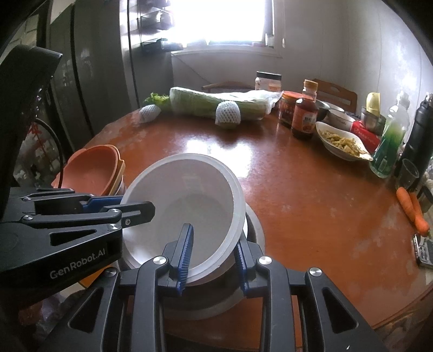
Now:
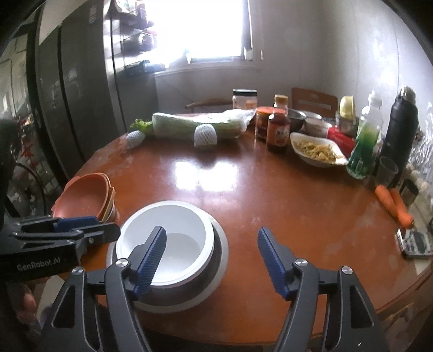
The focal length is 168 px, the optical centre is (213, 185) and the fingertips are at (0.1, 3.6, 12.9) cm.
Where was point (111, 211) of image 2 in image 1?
[119, 186]
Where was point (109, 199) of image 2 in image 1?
[117, 173]
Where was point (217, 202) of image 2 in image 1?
[242, 184]
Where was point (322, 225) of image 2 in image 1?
[350, 219]
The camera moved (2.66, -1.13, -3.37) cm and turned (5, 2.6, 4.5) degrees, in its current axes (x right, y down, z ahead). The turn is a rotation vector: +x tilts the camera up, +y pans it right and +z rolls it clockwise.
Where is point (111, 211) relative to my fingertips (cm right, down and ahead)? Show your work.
Same point in image 1: (119, 186)
Lens distortion: too large to triangulate
Estimated depth ≈ 24.8 cm
Right of the camera ≈ -17.6 cm
Down from the camera ≈ 4.4 cm
From the fingertips = (right, down, depth) - fingertips = (-17.6, 4.4, 24.8) - (0.1, 3.6, 12.9) = (-17.7, 0.8, 11.9) cm
Would the fingertips close on that exact spot? no
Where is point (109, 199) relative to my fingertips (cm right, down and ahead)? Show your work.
Same point in image 1: (117, 173)
Lens distortion: too large to triangulate
Estimated depth ≈ 24.9 cm
Right of the camera ≈ -18.2 cm
Down from the camera ≈ 2.5 cm
From the fingertips = (right, down, depth) - fingertips = (-18.2, 2.5, 24.9) - (0.1, 3.6, 12.9) = (-18.3, -1.1, 12.0) cm
Would the fingertips close on that exact spot? no
